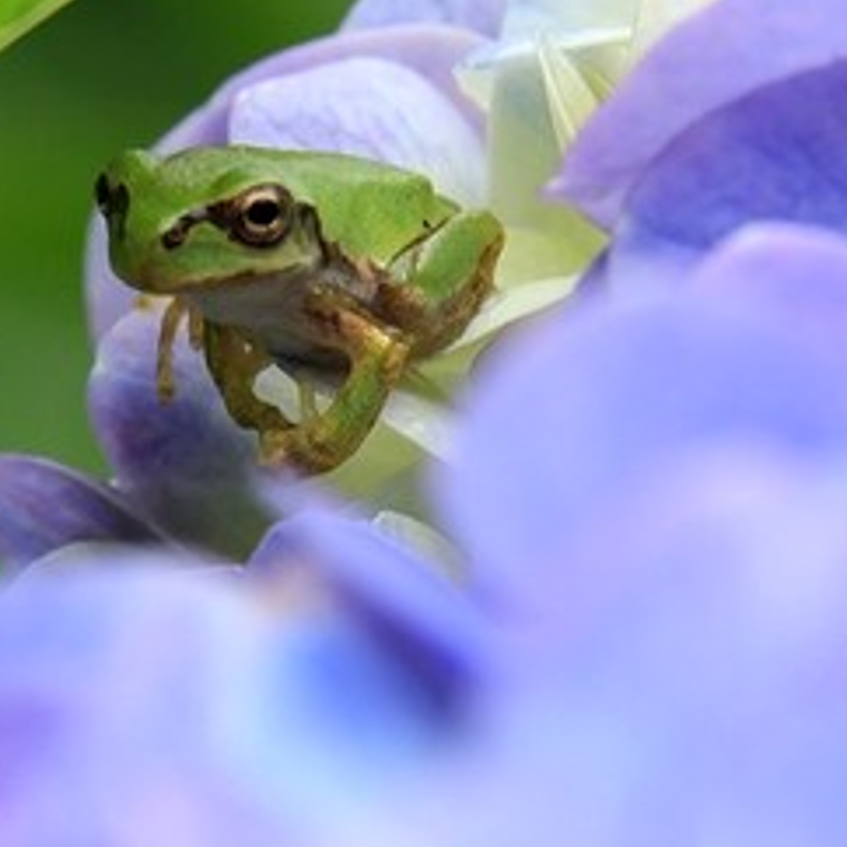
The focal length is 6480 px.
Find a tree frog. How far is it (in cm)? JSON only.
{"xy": [299, 278], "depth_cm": 39.7}
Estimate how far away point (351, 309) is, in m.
0.386
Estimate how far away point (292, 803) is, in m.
0.279
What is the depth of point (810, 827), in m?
0.272
